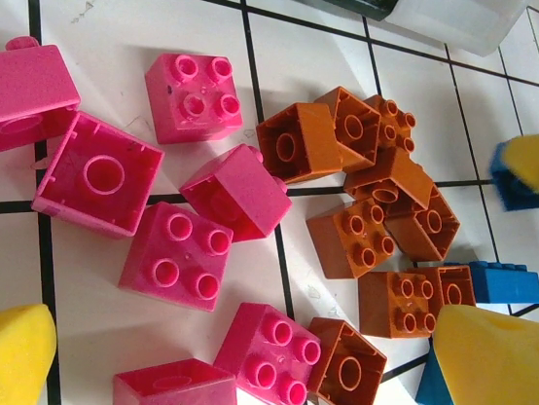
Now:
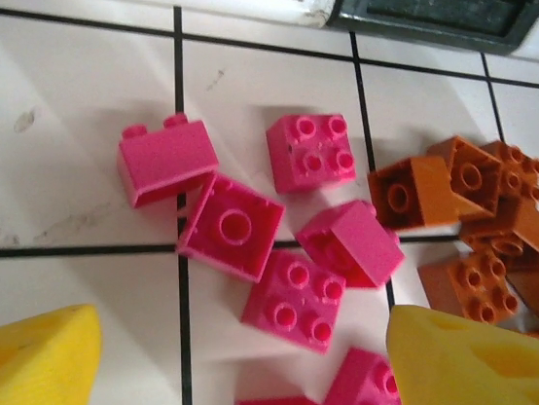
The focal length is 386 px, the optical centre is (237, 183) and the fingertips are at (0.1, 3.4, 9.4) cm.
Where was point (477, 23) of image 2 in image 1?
out of view
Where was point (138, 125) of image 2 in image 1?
out of view
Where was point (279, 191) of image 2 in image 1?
[161, 141]
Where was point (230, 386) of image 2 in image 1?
[106, 359]
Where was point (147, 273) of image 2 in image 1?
out of view
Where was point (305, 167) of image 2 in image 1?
[187, 111]
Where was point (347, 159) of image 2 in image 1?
[233, 103]
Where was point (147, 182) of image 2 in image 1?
out of view
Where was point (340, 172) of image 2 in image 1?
[225, 117]
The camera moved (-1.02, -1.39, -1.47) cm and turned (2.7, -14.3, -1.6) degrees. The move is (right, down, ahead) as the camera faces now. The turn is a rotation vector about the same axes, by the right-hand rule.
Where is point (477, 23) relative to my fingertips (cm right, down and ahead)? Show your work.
In image 1: out of view, so can't triangulate
Depth by eye ≈ 19.9 cm
Right of the camera = (x - centre x) · depth / focal length = (477 - 237) · 19.9 / 386 = 12.4 cm
Down from the camera = (y - centre y) · depth / focal length = (23 - 183) · 19.9 / 386 = -8.2 cm
Offset = (right, down, depth) - fingertips = (12.4, -8.2, 19.9) - (0.1, 3.4, 9.4) = (12.3, -11.6, 10.5) cm
Between the fingers? no
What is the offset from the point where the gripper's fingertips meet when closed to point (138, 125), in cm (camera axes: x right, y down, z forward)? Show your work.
In image 1: out of view, so can't triangulate
Depth by eye ≈ 13.8 cm
Right of the camera = (x - centre x) · depth / focal length = (138 - 237) · 13.8 / 386 = -3.5 cm
Down from the camera = (y - centre y) · depth / focal length = (125 - 183) · 13.8 / 386 = -2.1 cm
Offset = (right, down, depth) - fingertips = (-3.5, -2.1, 13.8) - (0.1, 3.4, 9.4) = (-3.6, -5.5, 4.4) cm
Between the fingers? no
